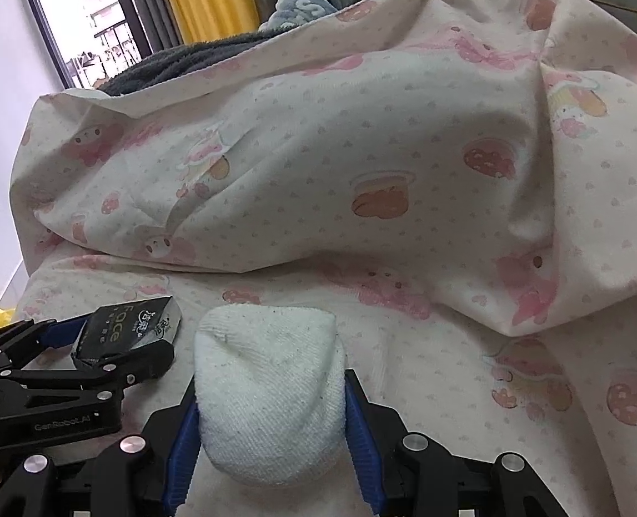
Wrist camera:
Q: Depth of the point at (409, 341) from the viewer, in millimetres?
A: That's 186 millimetres.
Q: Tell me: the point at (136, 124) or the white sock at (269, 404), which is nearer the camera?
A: The closer one is the white sock at (269, 404).
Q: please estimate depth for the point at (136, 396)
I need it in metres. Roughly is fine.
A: It's roughly 0.17 metres from the lens.
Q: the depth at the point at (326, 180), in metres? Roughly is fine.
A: Around 0.17 metres.
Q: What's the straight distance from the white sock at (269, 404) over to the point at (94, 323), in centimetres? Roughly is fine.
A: Approximately 17 centimetres.
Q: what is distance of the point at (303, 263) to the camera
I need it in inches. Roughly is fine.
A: I'd say 9 inches.
